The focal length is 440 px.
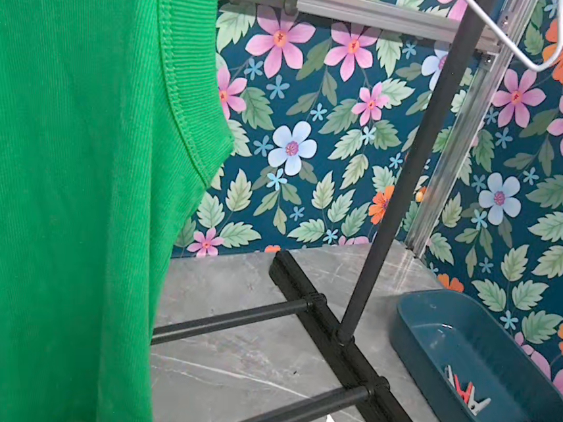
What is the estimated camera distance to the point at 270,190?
75.9 cm

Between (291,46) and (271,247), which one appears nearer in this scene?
(291,46)

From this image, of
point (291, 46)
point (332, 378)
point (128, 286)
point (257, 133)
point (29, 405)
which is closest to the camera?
point (128, 286)

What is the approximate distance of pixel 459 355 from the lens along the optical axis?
67.8 cm

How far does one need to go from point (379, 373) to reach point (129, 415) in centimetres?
40.9

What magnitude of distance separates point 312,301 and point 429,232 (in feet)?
1.340

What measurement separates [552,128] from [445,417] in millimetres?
471

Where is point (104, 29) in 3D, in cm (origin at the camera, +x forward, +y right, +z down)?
(21.4, -8.2, -7.8)

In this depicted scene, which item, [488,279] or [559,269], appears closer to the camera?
[559,269]

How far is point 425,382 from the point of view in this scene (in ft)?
1.942

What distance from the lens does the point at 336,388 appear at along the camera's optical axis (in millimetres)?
576

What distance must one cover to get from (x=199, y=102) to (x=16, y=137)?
12.6 centimetres

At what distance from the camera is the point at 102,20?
21.2cm

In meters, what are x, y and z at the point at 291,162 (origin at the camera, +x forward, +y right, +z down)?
(0.746, 0.017, -0.074)

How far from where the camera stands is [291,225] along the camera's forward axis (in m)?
0.817

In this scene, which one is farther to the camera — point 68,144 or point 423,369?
point 423,369

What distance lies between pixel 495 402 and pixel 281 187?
459mm

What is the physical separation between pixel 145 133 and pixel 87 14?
0.194 feet

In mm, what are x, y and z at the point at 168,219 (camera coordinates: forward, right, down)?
(254, -64, 5)

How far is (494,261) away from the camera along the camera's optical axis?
2.682 ft

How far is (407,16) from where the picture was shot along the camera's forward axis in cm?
66.3

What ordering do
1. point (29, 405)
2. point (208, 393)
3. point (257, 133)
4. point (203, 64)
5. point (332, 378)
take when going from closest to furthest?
point (203, 64) < point (29, 405) < point (208, 393) < point (332, 378) < point (257, 133)

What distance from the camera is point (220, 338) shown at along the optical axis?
607 millimetres
